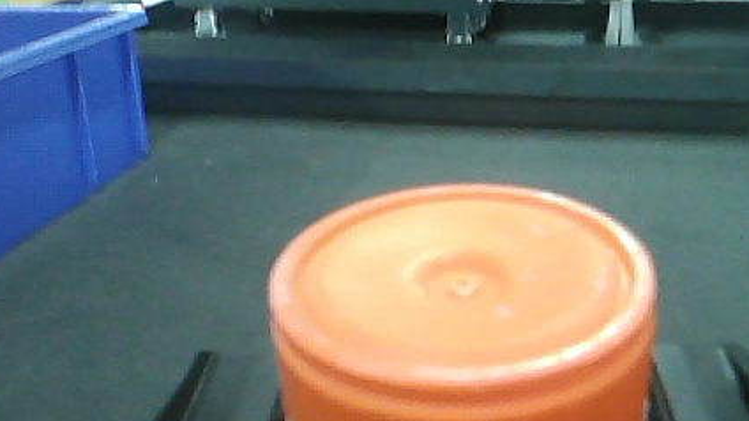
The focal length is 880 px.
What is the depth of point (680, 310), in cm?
67.2
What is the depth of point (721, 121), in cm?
104.8
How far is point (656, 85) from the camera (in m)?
1.05
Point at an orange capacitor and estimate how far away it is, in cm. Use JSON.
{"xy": [461, 391], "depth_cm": 8.1}
